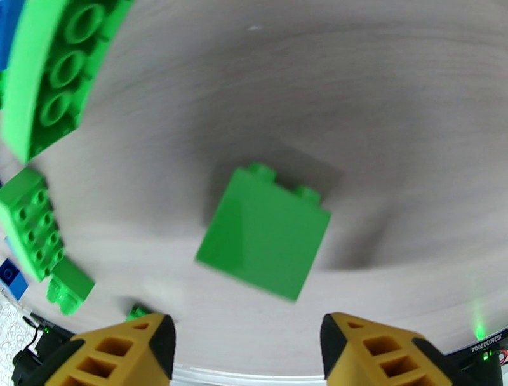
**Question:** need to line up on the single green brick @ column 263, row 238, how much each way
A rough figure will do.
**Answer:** Right 1 millimeter, up 42 millimeters

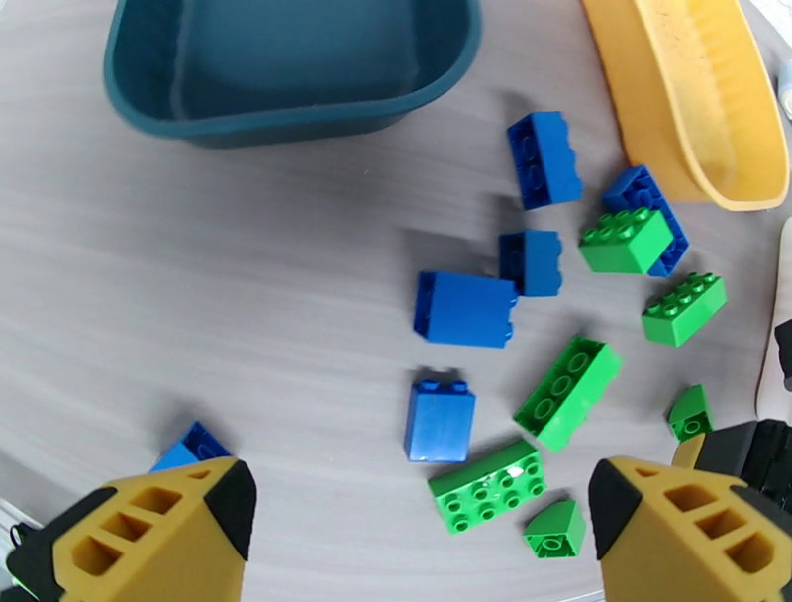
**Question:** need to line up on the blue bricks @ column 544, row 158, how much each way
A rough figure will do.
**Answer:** Right 67 millimeters, up 57 millimeters

